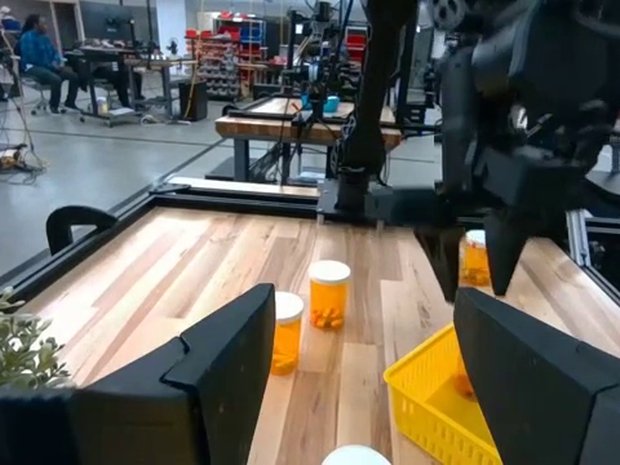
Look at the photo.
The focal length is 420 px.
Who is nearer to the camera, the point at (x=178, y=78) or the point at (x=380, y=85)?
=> The point at (x=380, y=85).
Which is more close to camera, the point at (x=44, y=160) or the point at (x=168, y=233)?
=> The point at (x=168, y=233).
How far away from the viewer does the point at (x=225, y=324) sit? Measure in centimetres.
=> 8 centimeters.
